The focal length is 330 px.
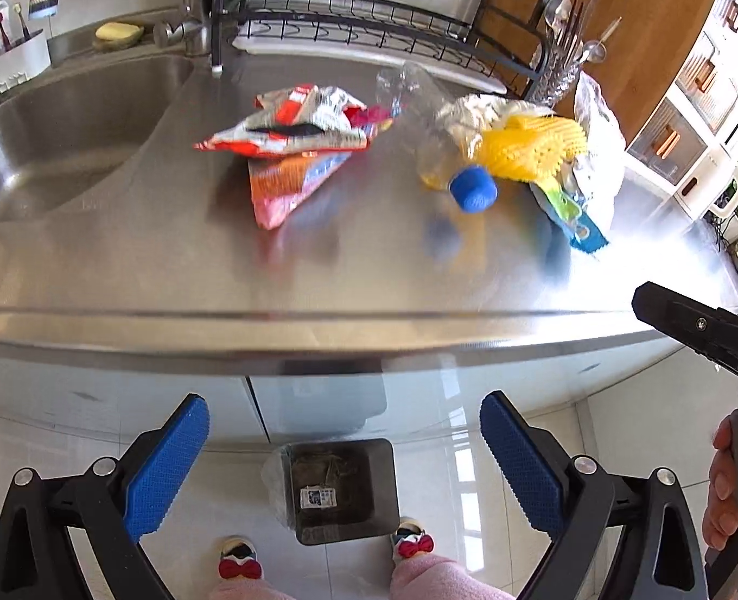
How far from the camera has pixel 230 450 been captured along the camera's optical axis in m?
0.803

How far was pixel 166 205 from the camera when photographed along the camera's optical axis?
0.182 m

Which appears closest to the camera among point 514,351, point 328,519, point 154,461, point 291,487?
point 154,461

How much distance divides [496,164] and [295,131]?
0.145 m

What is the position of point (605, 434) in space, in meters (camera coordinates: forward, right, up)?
(0.949, 0.900, -0.496)

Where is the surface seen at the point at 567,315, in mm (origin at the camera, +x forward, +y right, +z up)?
(217, 148, -11)

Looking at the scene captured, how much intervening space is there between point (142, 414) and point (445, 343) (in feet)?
1.528

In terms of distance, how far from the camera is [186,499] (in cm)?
69.4

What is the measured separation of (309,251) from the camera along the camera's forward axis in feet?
0.619

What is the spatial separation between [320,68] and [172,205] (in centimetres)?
25.2

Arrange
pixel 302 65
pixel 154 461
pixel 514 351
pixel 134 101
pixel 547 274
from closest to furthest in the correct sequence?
pixel 154 461 < pixel 514 351 < pixel 547 274 < pixel 302 65 < pixel 134 101

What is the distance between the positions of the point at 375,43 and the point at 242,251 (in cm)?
33.9

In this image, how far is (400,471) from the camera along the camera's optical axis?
89.2 centimetres

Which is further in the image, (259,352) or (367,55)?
(367,55)

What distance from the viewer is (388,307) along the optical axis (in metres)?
0.183

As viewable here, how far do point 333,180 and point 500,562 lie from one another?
1.199 metres

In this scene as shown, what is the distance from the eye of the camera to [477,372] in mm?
335

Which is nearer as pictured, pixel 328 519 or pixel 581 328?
pixel 581 328

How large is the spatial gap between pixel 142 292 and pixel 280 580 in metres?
0.922

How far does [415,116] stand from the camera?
8.96 inches

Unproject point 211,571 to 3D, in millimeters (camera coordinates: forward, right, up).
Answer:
(608, -412, -744)

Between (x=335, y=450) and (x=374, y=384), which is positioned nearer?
(x=374, y=384)

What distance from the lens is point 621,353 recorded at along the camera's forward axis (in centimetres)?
44.1
